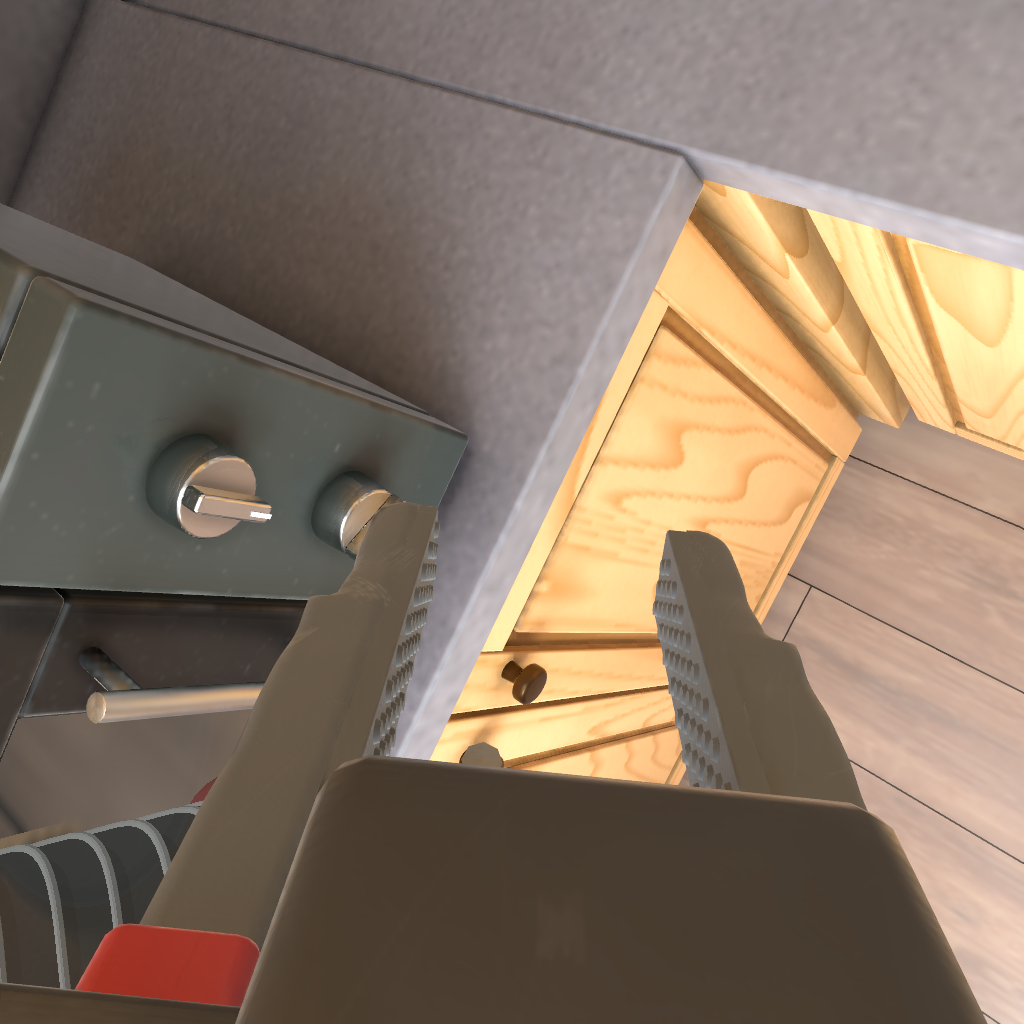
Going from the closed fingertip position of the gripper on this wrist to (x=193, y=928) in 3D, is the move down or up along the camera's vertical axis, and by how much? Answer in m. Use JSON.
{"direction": "down", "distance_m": 0.026}

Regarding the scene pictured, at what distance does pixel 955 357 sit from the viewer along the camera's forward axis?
781 millimetres

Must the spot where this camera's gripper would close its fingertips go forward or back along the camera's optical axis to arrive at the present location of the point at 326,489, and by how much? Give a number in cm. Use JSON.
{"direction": "forward", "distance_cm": 27.7}

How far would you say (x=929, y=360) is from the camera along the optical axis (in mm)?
833

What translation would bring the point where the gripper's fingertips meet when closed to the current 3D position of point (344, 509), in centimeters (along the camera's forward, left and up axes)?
(26.9, 8.7, 1.0)

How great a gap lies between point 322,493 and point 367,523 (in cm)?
2.6

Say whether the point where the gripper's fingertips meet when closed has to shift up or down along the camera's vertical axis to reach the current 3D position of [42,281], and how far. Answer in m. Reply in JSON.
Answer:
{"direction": "up", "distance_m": 0.090}

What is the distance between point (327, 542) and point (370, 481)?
37 mm

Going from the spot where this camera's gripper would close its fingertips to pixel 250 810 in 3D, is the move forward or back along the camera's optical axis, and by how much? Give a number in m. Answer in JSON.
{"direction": "back", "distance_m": 0.079}

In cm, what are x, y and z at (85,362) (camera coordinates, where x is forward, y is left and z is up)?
(32.2, 15.1, 5.3)

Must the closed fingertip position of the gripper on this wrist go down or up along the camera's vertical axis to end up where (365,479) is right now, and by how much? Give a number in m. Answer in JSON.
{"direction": "up", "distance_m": 0.025}

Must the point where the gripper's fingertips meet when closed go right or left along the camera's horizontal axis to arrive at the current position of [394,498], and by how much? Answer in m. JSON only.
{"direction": "left", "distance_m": 0.065}

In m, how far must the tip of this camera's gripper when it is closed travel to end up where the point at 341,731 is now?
0.07

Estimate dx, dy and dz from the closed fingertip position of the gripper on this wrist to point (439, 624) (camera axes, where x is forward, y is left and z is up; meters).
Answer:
(0.373, 0.050, -0.058)

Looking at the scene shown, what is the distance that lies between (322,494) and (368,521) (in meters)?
0.03

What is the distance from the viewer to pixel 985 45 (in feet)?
1.41

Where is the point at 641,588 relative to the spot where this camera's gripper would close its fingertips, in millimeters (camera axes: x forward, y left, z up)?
(651, -110, -60)

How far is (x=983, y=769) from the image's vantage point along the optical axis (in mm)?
1186

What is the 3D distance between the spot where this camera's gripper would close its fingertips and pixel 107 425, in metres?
0.24

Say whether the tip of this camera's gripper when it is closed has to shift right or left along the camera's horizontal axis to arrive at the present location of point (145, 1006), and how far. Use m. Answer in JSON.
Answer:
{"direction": "left", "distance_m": 0.030}
